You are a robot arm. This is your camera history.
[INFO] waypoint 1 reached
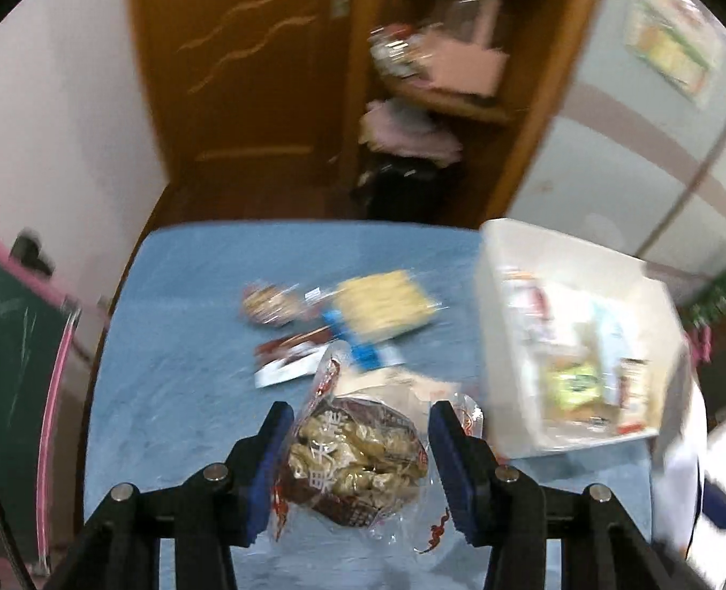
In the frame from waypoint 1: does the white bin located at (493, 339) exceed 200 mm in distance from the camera yes
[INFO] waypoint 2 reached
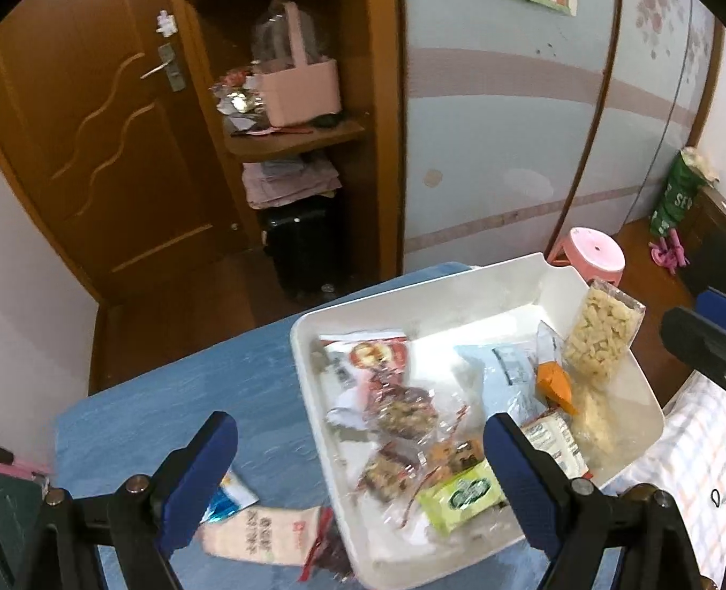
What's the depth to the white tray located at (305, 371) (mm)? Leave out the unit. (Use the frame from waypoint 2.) 266
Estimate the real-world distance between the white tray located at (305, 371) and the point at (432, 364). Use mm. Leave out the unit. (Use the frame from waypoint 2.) 150
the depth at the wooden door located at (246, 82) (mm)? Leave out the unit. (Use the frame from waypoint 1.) 1041
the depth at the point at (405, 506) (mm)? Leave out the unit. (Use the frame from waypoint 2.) 255
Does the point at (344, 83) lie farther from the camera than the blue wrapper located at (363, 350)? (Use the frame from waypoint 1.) yes
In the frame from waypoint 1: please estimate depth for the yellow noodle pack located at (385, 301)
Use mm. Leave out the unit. 311
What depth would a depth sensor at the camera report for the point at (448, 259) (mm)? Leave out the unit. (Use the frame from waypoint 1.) 408
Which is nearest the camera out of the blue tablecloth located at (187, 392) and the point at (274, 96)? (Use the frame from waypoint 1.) blue tablecloth located at (187, 392)
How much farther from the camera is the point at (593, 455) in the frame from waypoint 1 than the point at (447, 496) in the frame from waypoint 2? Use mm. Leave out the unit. 55
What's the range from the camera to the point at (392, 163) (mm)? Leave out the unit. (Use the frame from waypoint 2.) 679
